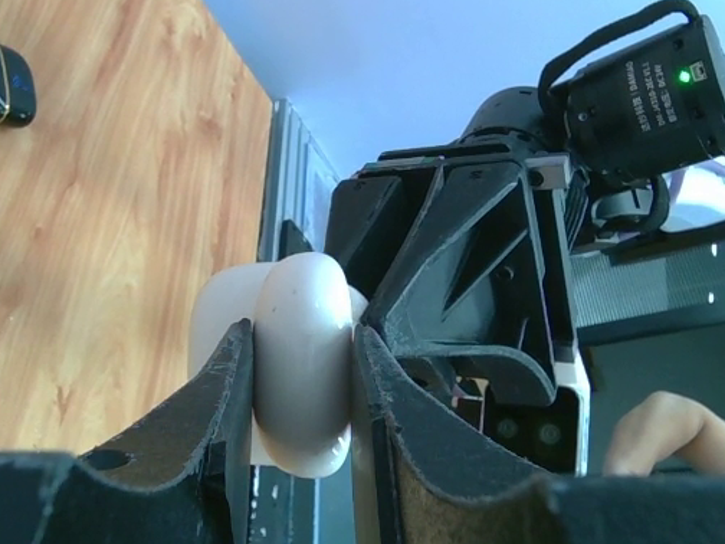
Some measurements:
the point at (338,107) camera depth ... 90 centimeters
3D distance between the point at (200,203) and the point at (147,114) ... 10 centimeters
the point at (147,114) z distance from camera ... 55 centimeters
closest between the point at (298,9) and the point at (200,203) ... The point at (200,203)
true distance the point at (599,331) to the point at (298,9) ... 426 centimeters
the point at (376,454) z-depth ... 9 centimeters
